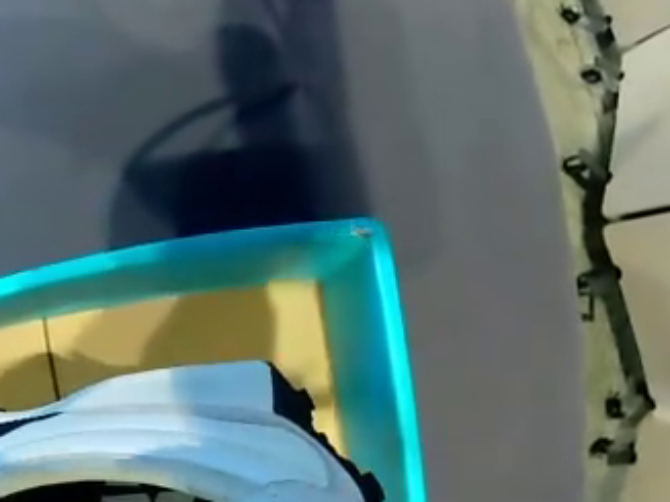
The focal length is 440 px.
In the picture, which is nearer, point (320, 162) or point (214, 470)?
point (214, 470)

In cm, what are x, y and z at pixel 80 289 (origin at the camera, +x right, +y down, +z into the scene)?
(-13.2, 1.4, 19.8)

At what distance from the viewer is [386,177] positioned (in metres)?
0.337

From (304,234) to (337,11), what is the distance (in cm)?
28.0

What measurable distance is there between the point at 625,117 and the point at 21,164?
1.589m

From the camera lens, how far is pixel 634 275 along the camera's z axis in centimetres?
108.0

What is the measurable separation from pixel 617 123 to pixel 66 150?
61.26 inches

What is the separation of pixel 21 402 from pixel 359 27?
41.2 cm

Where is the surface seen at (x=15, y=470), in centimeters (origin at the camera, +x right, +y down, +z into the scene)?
(-7.1, 4.2, 6.6)

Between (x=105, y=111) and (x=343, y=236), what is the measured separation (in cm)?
25.3

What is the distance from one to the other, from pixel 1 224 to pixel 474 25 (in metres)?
0.458

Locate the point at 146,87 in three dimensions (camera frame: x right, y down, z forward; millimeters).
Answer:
(-151, -140, 313)

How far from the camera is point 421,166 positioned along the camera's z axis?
0.344 meters

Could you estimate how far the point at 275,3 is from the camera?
344 millimetres

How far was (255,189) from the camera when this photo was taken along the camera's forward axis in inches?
12.48

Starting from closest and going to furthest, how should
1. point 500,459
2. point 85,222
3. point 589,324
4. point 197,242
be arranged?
point 197,242
point 85,222
point 500,459
point 589,324

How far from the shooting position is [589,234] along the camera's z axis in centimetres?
122.0

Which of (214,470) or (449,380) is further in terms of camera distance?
(449,380)

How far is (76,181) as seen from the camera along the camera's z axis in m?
0.293

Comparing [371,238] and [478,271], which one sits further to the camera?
[478,271]

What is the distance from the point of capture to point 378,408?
198 mm

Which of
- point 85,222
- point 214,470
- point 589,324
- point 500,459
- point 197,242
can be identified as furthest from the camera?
point 589,324

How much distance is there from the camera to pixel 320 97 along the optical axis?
1.107ft
